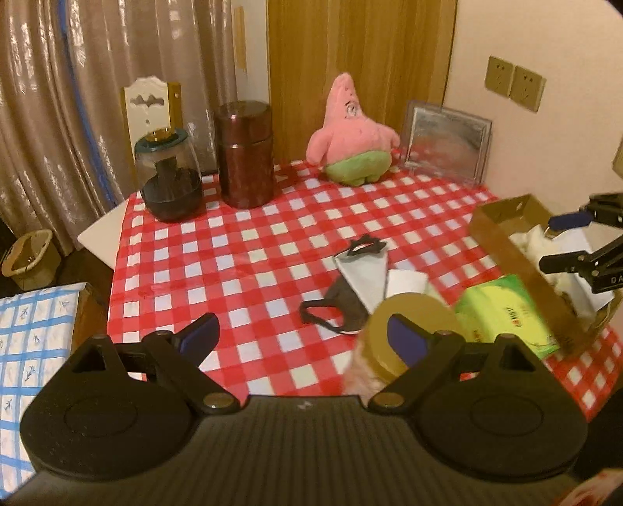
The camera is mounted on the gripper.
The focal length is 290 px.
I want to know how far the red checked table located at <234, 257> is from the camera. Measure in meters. approximately 0.460 m
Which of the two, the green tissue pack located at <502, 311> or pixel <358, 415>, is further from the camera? the green tissue pack located at <502, 311>
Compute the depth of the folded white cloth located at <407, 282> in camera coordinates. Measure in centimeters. approximately 39.0 cm
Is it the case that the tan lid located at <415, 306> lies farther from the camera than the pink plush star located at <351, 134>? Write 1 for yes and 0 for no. 0
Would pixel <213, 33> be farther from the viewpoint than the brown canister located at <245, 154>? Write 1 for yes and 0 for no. 1
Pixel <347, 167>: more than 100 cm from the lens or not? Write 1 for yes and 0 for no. 0
